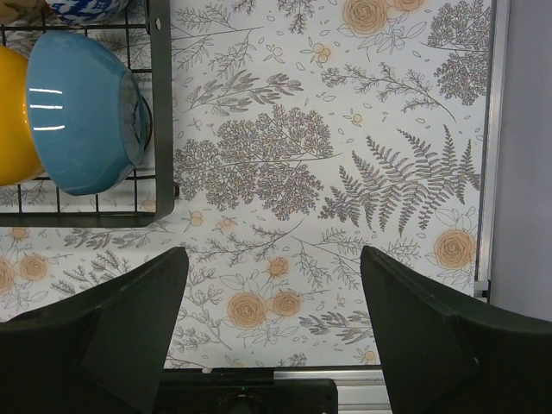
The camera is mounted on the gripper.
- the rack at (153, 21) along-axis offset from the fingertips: 18.2 centimeters
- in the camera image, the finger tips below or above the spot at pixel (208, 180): below
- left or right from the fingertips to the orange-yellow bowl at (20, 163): left
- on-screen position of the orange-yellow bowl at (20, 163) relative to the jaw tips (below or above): above
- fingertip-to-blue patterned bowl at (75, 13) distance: 22.7 centimeters
